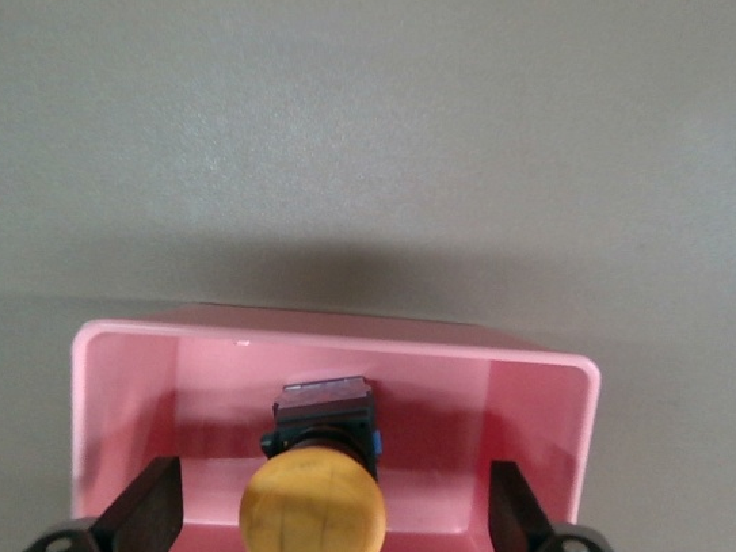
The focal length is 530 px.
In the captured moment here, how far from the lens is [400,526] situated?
224 mm

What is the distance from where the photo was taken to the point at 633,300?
0.221 m

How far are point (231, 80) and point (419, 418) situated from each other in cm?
15.3

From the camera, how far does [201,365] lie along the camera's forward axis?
20.7 centimetres

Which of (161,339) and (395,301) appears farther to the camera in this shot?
(395,301)

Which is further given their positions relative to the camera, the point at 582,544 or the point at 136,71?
the point at 136,71

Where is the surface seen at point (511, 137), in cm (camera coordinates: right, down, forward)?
(5.7, -5.5, 20.8)

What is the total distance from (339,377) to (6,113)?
0.158 meters

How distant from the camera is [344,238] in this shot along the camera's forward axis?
207 mm

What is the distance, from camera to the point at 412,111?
0.204 meters

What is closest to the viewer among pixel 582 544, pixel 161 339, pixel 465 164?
pixel 582 544

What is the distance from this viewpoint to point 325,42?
19.8 cm

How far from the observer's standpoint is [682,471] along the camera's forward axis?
234mm

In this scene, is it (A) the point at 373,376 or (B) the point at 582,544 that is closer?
(B) the point at 582,544

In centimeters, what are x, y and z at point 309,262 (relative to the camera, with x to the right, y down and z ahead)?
(-2.3, -0.5, 20.7)

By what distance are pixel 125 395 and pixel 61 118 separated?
107 mm

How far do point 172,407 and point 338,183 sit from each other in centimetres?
11.0

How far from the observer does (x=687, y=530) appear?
238mm

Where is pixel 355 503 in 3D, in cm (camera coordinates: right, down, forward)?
(-0.3, 5.8, 13.3)

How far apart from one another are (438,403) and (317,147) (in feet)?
0.376

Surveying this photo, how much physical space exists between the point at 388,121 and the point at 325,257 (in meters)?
0.058

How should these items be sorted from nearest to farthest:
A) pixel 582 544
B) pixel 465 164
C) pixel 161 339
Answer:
pixel 582 544 < pixel 161 339 < pixel 465 164

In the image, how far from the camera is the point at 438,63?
7.96 inches
